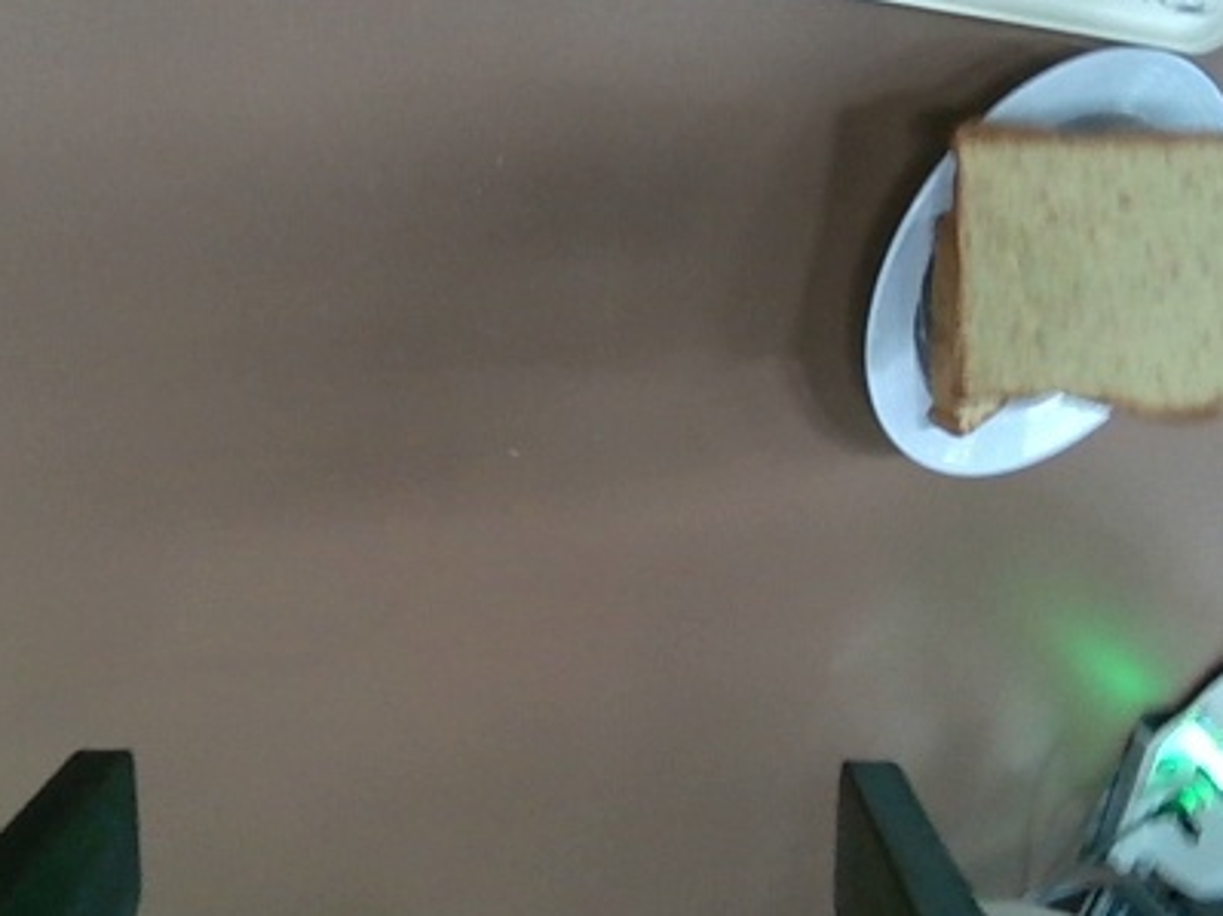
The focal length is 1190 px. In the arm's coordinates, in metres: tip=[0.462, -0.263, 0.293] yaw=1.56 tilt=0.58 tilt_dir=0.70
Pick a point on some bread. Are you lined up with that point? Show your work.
Bread: at (1150, 274)
Going straight down, the gripper lands at: (183, 162)
Error right in the picture ≈ 0.379 m
Error up in the picture ≈ -0.084 m
Picture right, in the arm's axes = (cos(yaw), sin(yaw)) = (cos(1.56), sin(1.56)) = (0.011, 1.000)
Picture up, in the arm's axes = (-sin(yaw), cos(yaw)) = (-1.000, 0.011)
Move = error right * picture right + error up * picture up = 0.379 * (0.011, 1.000) + (-0.084) * (-1.000, 0.011) = (0.088, 0.378) m
New position = tip + move = (0.462, -0.263) + (0.088, 0.378) = (0.550, 0.115) m
Length of the move = sqrt(0.088^2 + 0.378^2) = 0.388 m
Lined up (within 0.02 m)? 0.388 >= 0.02, so no
